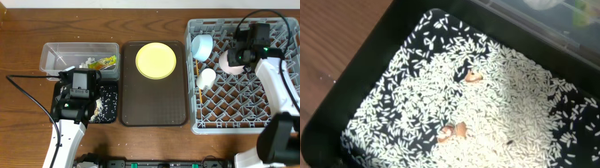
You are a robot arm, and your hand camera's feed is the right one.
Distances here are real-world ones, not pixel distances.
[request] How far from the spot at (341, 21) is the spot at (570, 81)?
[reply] 24.1 cm
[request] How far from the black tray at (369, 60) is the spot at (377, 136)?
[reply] 7.2 cm
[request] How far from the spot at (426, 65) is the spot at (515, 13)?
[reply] 9.8 cm
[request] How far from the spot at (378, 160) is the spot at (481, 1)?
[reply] 17.9 cm
